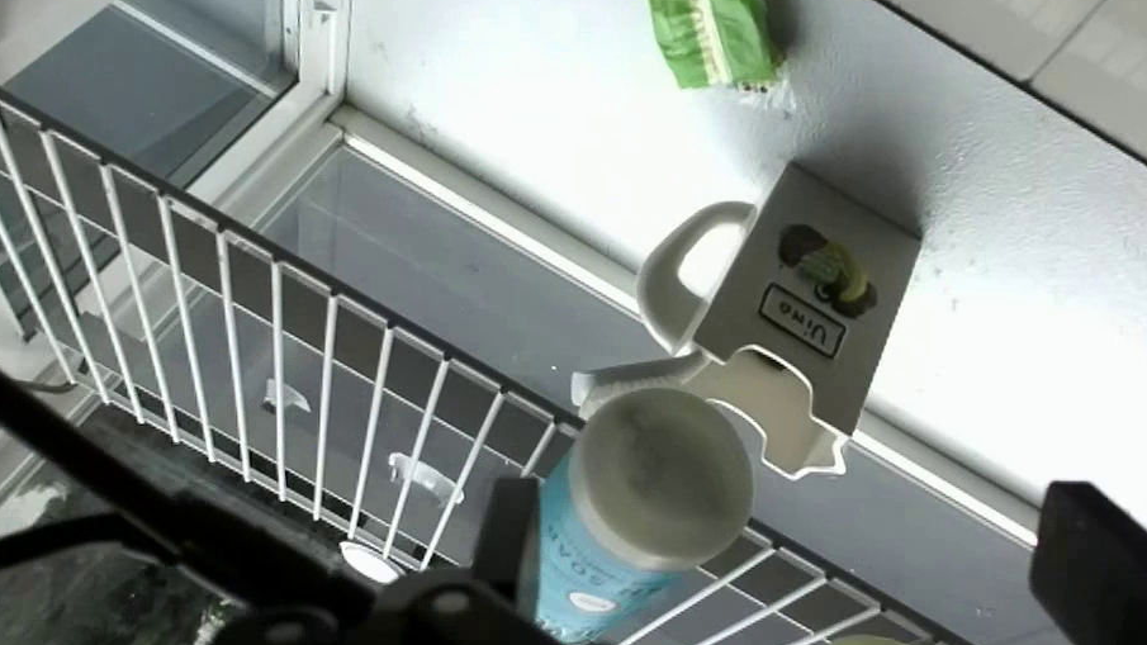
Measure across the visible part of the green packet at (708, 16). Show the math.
Physical size ~ 7.5 cm
Opposite edges: (654, 28), (765, 5)
Size in pixels = sqrt((765 - 654)**2 + (28 - 5)**2) = 113 px
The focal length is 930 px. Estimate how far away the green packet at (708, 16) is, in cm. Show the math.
Distance from the camera = focal length * physical size / size in pixels = 930 * 7.5 / 113 = 61.7 cm
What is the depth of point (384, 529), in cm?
56.9
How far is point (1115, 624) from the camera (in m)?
0.139
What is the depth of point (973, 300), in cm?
67.4
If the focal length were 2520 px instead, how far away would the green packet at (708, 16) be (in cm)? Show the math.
Distance from the camera = focal length * physical size / size in pixels = 2520 * 7.5 / 113 = 167.3 cm
